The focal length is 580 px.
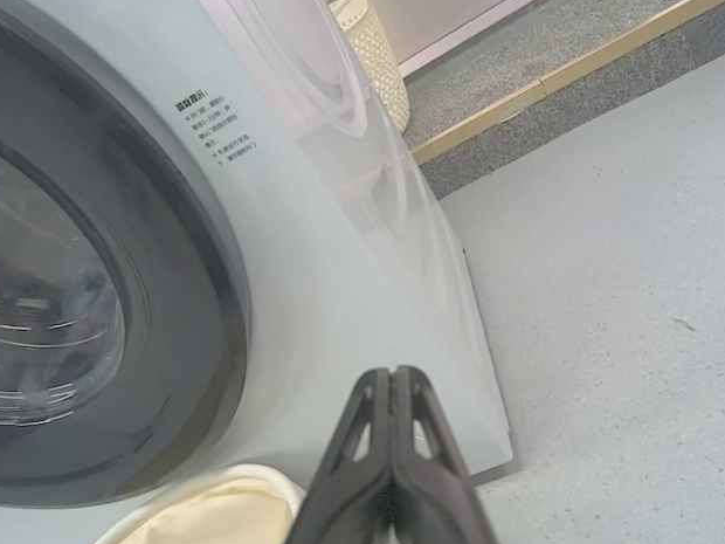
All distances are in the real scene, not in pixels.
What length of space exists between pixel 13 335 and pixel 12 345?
11 mm

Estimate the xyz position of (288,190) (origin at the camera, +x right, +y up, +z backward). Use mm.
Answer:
(-52, 56, -408)

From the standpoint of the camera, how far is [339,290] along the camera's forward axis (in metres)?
0.458

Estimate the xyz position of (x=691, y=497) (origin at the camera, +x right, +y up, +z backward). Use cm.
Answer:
(29.7, -20.5, -49.2)

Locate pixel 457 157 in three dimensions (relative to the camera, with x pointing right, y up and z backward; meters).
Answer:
(0.178, 0.211, -1.085)

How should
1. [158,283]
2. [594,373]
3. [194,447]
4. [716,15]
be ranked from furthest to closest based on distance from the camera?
1. [716,15]
2. [594,373]
3. [194,447]
4. [158,283]

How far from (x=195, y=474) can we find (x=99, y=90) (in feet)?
1.312

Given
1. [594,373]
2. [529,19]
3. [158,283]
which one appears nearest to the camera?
[158,283]

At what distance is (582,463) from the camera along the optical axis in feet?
1.888

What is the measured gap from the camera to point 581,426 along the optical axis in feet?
2.001

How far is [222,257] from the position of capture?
39.6 cm

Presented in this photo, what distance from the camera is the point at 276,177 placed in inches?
15.84

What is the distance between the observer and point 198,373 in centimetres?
45.1

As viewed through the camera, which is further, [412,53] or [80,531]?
[412,53]

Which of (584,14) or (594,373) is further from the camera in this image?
(584,14)

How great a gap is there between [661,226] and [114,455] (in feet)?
2.339

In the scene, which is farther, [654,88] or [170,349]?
[654,88]

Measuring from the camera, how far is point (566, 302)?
0.759 meters

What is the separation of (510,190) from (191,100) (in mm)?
750

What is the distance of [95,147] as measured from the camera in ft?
1.154

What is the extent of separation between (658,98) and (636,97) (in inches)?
1.80

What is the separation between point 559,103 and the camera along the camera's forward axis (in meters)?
1.034

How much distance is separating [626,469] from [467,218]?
0.572 metres
